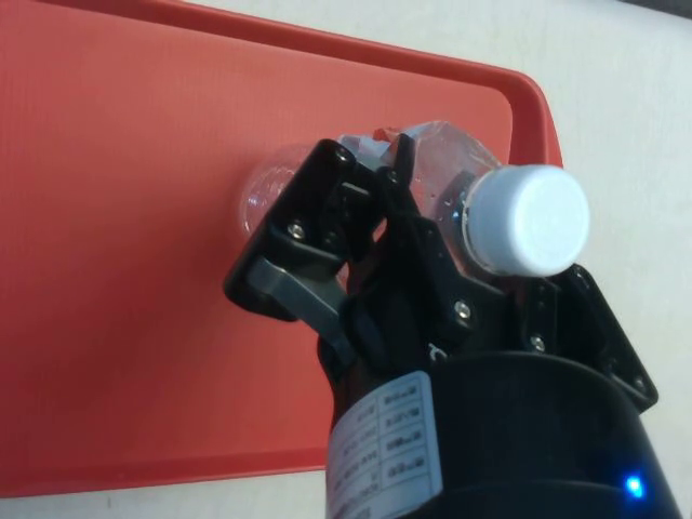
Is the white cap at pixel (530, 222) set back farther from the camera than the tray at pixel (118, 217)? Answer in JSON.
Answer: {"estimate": false}
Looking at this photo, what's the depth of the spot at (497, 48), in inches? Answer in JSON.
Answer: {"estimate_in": 17.3}
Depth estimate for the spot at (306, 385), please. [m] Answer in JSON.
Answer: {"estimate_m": 0.407}
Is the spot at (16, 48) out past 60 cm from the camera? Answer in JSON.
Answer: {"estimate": false}
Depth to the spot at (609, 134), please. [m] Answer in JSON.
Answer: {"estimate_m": 0.486}
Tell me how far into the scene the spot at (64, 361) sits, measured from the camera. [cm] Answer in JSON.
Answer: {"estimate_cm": 34.9}
